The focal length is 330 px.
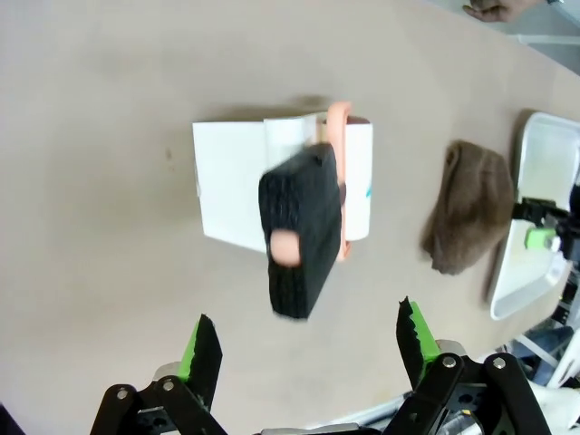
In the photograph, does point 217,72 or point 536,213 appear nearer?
point 217,72

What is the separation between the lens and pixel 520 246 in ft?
1.656

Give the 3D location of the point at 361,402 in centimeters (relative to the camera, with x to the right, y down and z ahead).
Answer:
(10.9, 28.4, 49.6)

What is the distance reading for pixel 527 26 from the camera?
1.190 meters

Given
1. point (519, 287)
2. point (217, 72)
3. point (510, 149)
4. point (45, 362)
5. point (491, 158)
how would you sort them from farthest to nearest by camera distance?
point (519, 287) → point (510, 149) → point (491, 158) → point (45, 362) → point (217, 72)

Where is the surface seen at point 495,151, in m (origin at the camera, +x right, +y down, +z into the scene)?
(0.282, -0.118, 0.396)

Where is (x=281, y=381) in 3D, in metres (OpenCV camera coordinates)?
(-0.020, 0.196, 0.409)

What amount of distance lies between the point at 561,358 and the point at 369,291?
2222mm

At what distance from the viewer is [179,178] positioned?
0.898 feet

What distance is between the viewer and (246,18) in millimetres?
240

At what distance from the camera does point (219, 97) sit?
0.852 feet

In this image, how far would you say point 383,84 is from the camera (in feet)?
1.003

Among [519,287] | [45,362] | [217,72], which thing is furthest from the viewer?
[519,287]

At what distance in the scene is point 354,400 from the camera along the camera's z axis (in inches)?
19.15

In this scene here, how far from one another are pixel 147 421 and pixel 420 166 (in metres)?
0.362

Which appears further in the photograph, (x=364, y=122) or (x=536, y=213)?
(x=536, y=213)

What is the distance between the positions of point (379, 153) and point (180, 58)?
218mm

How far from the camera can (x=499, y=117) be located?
1.240 feet

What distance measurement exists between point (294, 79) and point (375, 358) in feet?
1.296

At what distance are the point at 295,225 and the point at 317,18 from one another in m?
0.226

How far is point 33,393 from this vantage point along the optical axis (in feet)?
0.945

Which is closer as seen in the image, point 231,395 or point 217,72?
point 217,72

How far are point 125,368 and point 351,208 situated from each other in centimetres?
30.5
